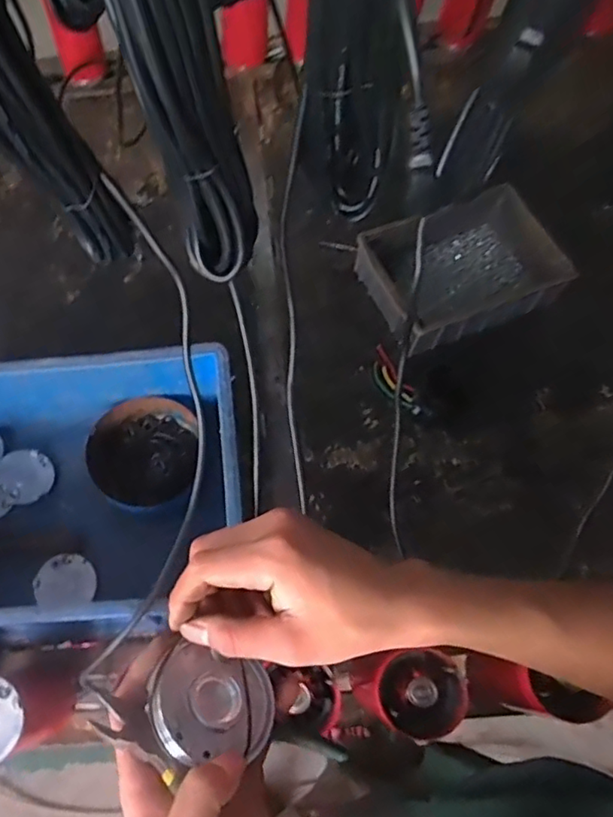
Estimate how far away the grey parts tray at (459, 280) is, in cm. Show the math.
Edges: (373, 300), (552, 236)
Real size ≈ 26.4 cm
Size in the image = √((552 − 373)² + (300 − 236)²) = 190 px
Focal length ≈ 580 px
Depth = focal length × real size / size in the image = 580 × 26.4 / 190 = 80.6 cm
